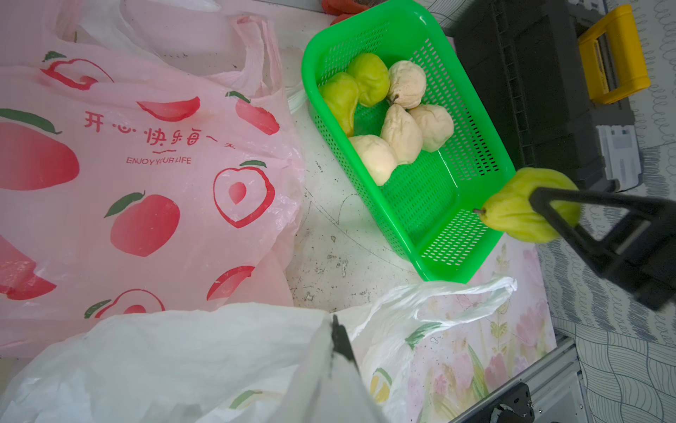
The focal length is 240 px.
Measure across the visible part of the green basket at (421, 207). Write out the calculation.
Physical span ~ 37.3 cm
Edge pixels: (348, 19), (479, 266)
Span in the image = sqrt((479 - 348)**2 + (266 - 19)**2) = 280 px
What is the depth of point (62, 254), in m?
0.19
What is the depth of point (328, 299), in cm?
36.1
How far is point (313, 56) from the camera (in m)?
0.29
